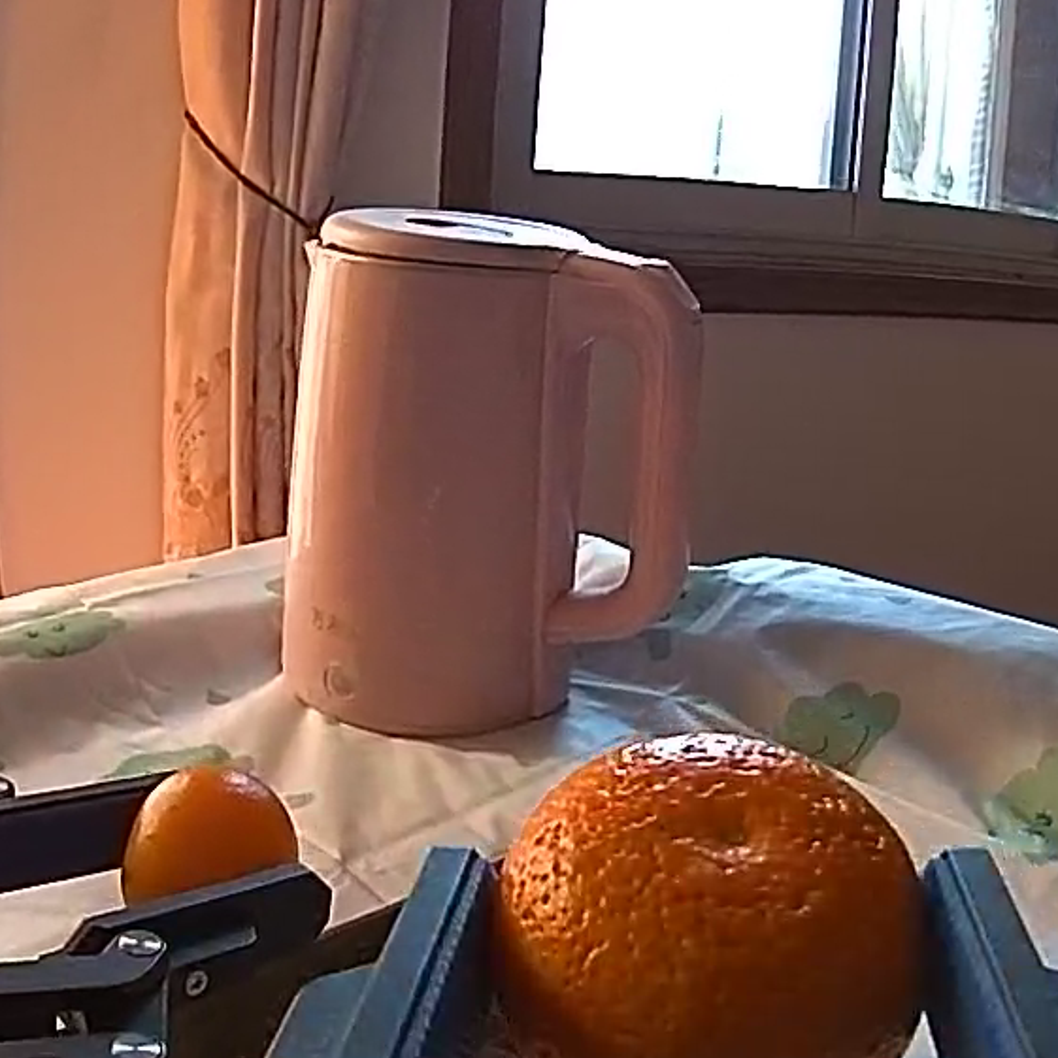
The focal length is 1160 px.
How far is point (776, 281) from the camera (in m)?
1.414
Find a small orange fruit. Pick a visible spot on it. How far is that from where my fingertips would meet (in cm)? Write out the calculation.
Where the fingertips would meet: pixel (709, 894), depth ≈ 12.9 cm
Small orange fruit: pixel (711, 913), depth ≈ 10.2 cm
Forward = object depth - fingertip depth = 10.2 - 12.9 = -2.7 cm
Right of the fingertips ≈ 0.0 cm
Down from the fingertips ≈ -0.6 cm
Distance = √(forward² + right² + down²) = √((-2.7)² + 0.0² + (-0.6)²) = 2.8 cm
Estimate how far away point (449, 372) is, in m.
0.451
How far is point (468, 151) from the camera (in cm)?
117.0
